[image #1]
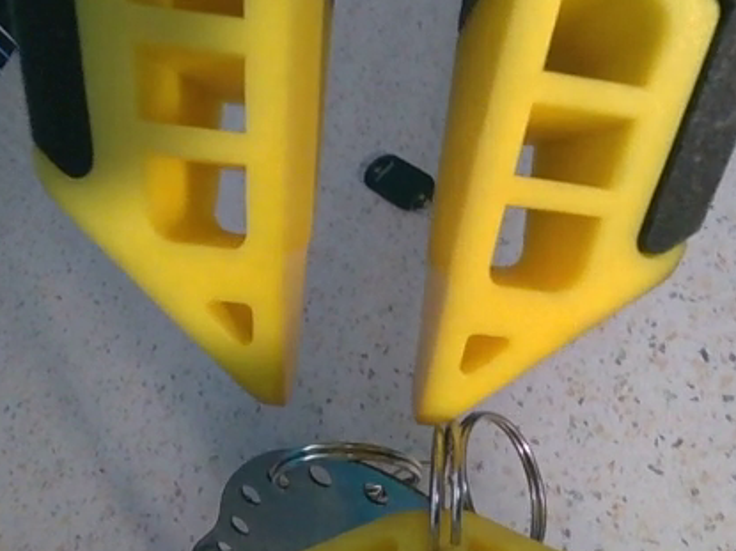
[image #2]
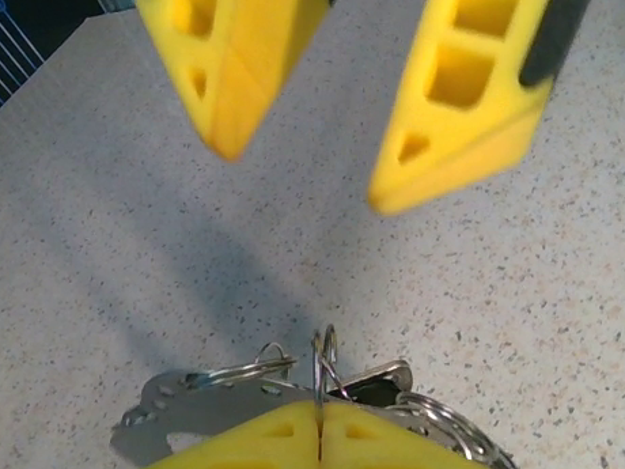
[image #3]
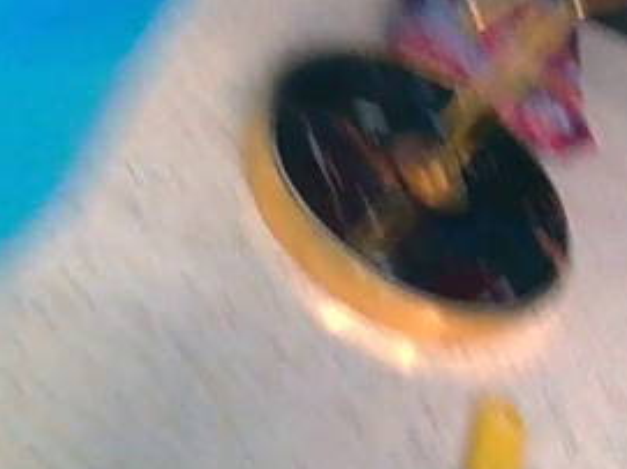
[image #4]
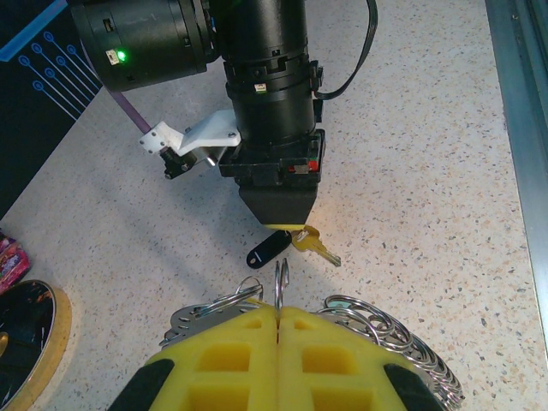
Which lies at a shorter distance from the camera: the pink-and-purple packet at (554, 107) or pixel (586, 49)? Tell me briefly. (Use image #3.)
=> I'd say the pink-and-purple packet at (554, 107).
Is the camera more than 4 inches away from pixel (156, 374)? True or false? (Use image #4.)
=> False.
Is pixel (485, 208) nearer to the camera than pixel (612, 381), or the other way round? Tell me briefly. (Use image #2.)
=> Pixel (612, 381) is the nearer one.
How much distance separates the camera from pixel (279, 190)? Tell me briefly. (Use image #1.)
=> 3 inches from the camera.
